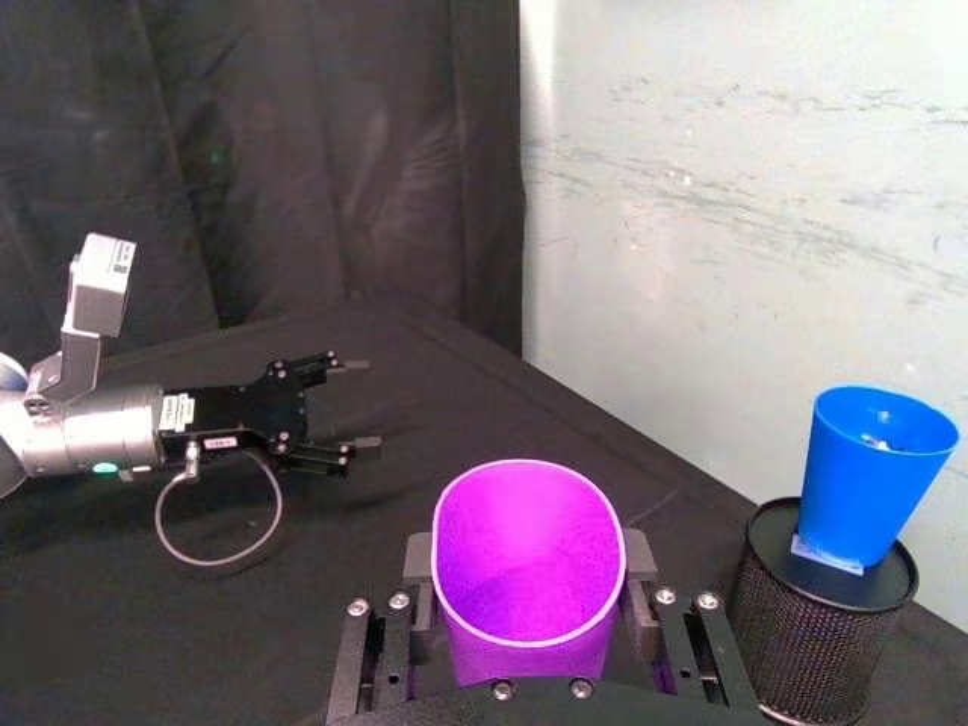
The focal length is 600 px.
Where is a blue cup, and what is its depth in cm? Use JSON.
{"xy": [868, 468], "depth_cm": 28.0}
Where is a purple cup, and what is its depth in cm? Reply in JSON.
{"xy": [531, 560], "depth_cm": 17.4}
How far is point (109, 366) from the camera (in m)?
0.735
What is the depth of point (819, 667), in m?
0.311
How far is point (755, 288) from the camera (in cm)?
73.8
